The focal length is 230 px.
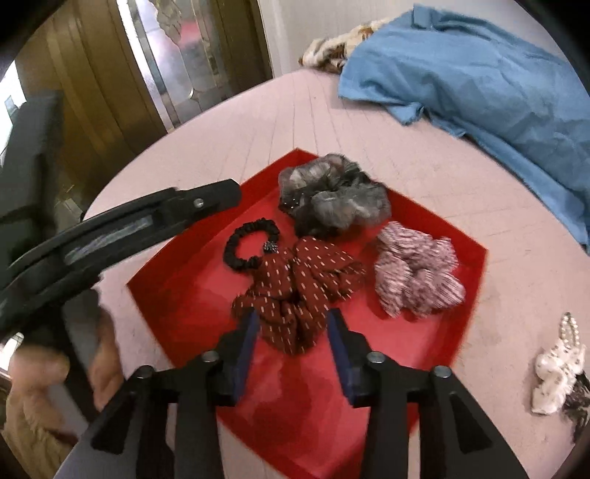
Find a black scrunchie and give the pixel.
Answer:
[251,245]

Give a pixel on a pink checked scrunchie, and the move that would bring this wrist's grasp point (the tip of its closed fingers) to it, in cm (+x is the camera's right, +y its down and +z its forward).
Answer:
(417, 273), offset (9.6, -2.2, 2.6)

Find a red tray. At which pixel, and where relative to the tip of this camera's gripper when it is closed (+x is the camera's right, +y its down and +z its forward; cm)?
(184, 280), offset (-10.2, -1.1, 6.8)

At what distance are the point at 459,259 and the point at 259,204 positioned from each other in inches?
8.60

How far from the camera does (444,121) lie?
1.099 feet

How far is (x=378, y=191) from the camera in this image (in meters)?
0.176

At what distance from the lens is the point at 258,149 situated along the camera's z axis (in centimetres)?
32.0

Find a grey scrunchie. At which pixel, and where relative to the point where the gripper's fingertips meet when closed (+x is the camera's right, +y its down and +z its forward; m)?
[332,199], offset (0.029, -0.076, 0.030)

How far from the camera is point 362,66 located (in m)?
0.373

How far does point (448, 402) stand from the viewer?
0.049 meters

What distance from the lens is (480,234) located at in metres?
0.198

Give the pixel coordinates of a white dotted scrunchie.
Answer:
(557, 372)

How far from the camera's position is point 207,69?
2.132 feet

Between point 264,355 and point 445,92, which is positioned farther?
point 445,92

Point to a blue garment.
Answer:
(479, 74)

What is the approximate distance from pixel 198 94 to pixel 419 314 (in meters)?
1.014

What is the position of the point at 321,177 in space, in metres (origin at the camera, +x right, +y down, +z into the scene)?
(0.027, -0.068, 0.193)

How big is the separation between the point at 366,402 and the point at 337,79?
0.682m

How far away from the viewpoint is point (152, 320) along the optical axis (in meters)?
0.162

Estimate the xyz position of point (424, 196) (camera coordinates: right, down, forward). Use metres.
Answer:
(0.163, -0.070, 0.235)

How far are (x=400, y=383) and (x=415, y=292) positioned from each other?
0.331 feet

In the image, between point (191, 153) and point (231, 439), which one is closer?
point (231, 439)

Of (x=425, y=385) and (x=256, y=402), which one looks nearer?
(x=425, y=385)
